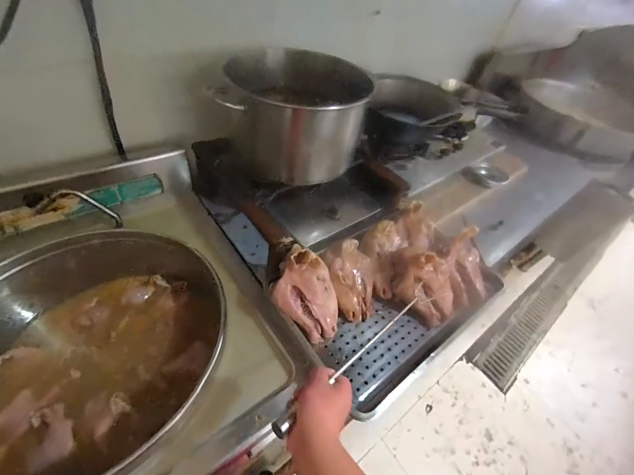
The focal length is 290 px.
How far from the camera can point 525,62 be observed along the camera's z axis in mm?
1737

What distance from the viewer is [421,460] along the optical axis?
1.213m

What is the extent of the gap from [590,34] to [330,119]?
2005 millimetres

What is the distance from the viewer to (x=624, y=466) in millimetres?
1254

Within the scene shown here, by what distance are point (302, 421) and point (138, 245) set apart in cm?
80.8

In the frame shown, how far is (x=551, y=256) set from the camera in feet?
6.019

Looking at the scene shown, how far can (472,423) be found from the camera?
1.329 meters

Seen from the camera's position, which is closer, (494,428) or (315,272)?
(315,272)

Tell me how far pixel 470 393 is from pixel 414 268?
109.4cm

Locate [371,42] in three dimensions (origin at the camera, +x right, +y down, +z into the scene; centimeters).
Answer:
(35.2, -125.9, 188.8)

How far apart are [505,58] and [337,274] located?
1832mm

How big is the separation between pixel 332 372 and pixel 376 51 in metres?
2.069

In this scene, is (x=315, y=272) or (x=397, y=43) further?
(x=397, y=43)

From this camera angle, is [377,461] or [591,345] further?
[591,345]

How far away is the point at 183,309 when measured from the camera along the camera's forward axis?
993mm

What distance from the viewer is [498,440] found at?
1298 millimetres

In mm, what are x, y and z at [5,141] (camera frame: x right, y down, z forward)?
(-754, -232, 709)

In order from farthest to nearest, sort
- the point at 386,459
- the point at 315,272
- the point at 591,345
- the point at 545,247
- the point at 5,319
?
the point at 545,247 → the point at 591,345 → the point at 386,459 → the point at 5,319 → the point at 315,272

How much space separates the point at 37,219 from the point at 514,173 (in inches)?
64.55

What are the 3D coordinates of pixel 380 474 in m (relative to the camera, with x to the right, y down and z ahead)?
(0.262, 0.975, 1.207)

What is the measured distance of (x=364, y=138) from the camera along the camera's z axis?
1033 mm

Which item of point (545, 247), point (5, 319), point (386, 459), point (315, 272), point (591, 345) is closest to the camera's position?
point (315, 272)

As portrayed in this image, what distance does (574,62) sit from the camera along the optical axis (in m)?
1.793
